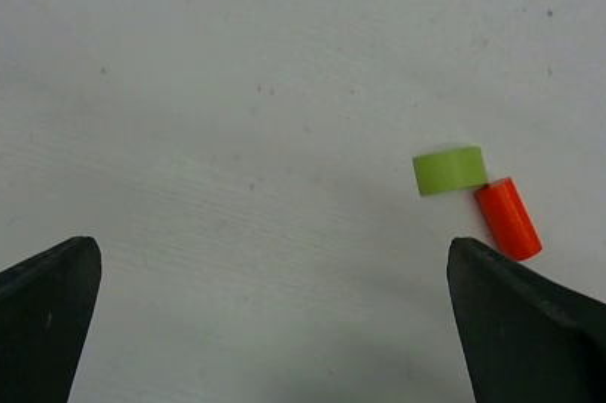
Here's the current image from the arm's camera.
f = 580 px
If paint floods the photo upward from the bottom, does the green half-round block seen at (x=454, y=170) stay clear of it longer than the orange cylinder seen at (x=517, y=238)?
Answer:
Yes
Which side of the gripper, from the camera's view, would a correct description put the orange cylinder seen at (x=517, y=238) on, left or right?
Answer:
Right
